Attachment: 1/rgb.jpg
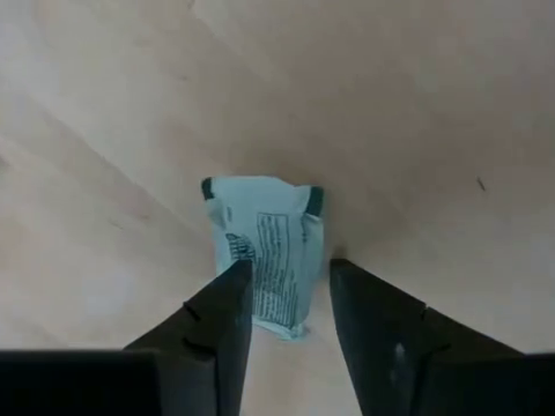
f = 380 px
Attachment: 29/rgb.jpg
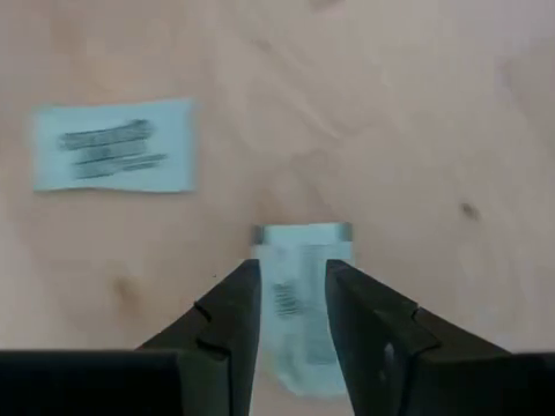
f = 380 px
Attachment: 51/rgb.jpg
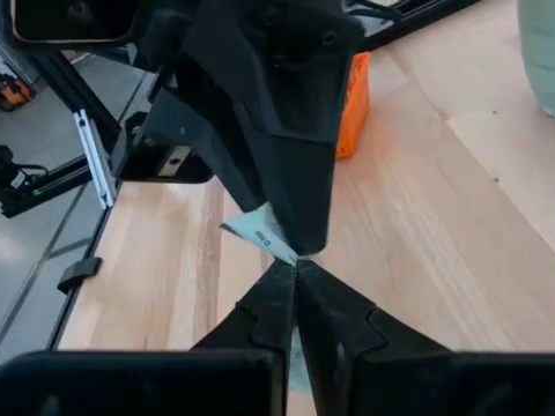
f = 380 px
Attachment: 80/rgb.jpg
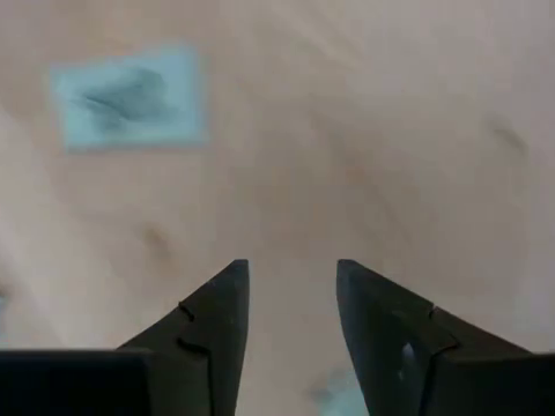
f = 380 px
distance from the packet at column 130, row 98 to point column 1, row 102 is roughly 0.065 metres
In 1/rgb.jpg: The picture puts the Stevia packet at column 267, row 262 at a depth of 0.100 metres.
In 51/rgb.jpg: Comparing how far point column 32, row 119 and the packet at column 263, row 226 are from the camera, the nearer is the packet at column 263, row 226.
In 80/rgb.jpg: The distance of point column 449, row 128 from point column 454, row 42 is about 0.027 metres.
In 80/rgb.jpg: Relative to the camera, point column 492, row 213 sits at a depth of 0.125 metres.
